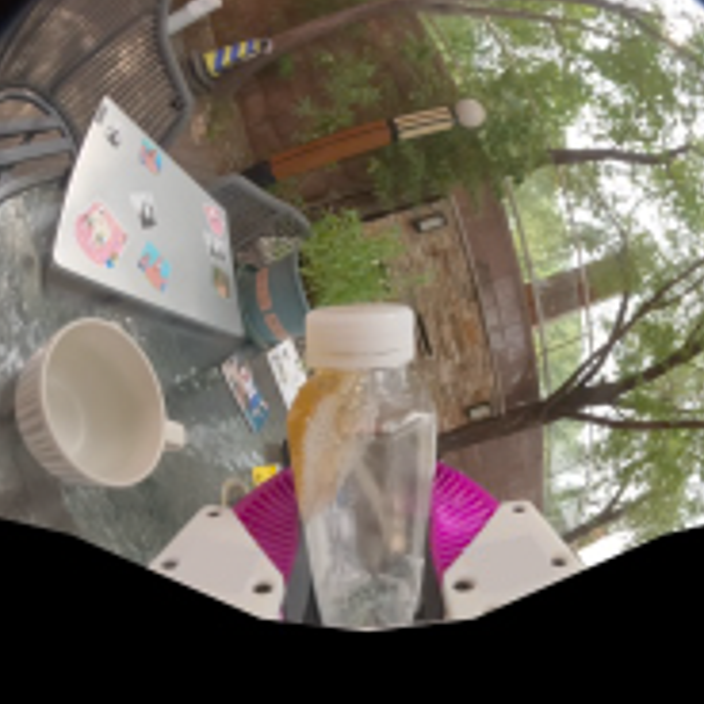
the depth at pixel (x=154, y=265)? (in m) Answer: Approximately 0.30m.
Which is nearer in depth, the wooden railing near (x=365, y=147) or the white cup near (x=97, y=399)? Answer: The white cup is closest.
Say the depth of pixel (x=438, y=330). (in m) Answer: 3.44m.
